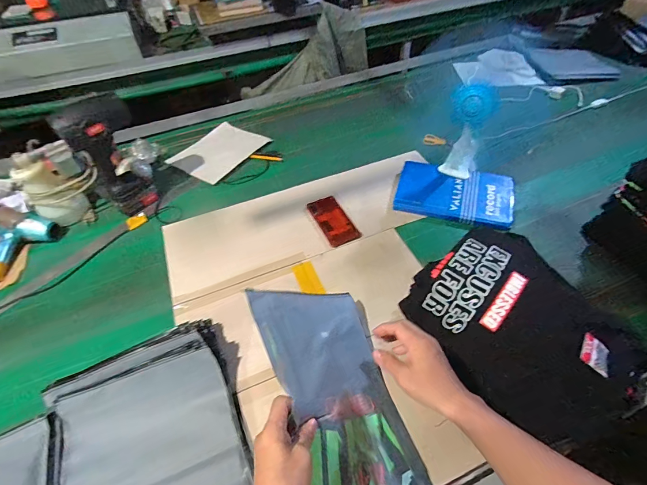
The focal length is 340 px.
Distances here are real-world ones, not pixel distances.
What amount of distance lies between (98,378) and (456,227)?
2.586ft

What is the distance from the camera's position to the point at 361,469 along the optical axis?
46.9cm

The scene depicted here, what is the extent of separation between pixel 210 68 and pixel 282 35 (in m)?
0.400

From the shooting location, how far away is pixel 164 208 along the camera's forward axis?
3.112 feet

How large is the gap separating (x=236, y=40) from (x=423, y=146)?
1.189 metres

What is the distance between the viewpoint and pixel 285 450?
0.372m

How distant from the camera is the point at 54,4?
5.552 feet

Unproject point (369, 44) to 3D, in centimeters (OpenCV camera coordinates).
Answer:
(24.3, -105.2, 181.9)

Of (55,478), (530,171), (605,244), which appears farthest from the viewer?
(530,171)

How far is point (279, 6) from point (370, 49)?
0.526 metres

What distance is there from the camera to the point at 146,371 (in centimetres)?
60.1

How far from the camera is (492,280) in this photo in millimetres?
521

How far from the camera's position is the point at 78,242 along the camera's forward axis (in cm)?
88.4

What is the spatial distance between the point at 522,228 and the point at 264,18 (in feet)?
4.950

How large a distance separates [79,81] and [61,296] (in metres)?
1.353

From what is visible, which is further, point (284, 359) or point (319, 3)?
point (319, 3)

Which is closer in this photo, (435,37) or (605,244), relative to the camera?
(605,244)

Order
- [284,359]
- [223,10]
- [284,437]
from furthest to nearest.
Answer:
[223,10] > [284,359] > [284,437]

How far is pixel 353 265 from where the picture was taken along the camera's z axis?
778mm

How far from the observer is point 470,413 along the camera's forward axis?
1.302 feet

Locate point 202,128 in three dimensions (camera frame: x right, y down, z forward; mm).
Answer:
(-415, -391, 1176)

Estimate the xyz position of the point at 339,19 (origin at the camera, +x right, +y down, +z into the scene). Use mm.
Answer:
(78, -1098, 1684)
